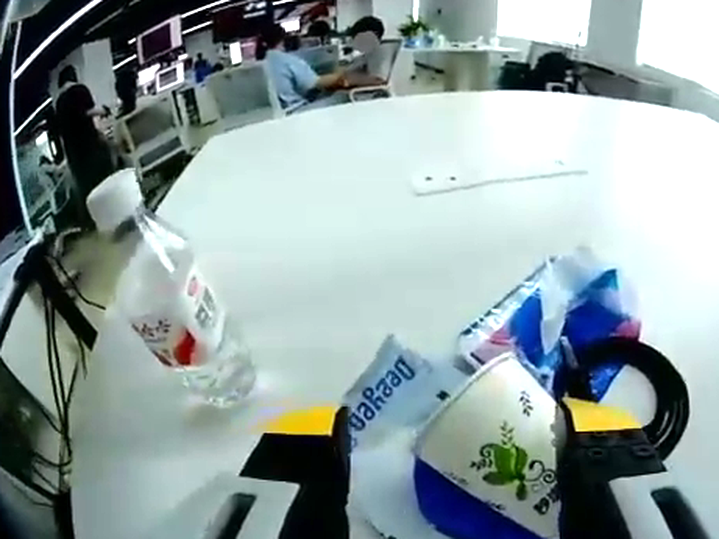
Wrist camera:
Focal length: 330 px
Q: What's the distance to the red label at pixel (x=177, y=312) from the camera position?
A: around 163 millimetres
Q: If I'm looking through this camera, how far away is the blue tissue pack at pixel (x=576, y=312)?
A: around 203 millimetres
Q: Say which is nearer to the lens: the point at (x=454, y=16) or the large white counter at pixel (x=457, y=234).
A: the large white counter at pixel (x=457, y=234)
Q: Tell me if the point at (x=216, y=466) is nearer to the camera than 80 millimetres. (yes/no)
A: no
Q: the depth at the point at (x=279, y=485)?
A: around 70 millimetres
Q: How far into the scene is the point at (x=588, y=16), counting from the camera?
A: around 1734 millimetres
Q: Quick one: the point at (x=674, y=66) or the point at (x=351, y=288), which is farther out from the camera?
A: the point at (x=674, y=66)
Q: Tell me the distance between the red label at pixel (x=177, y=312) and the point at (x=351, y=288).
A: around 171 millimetres
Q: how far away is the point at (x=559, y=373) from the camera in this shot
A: around 169 millimetres
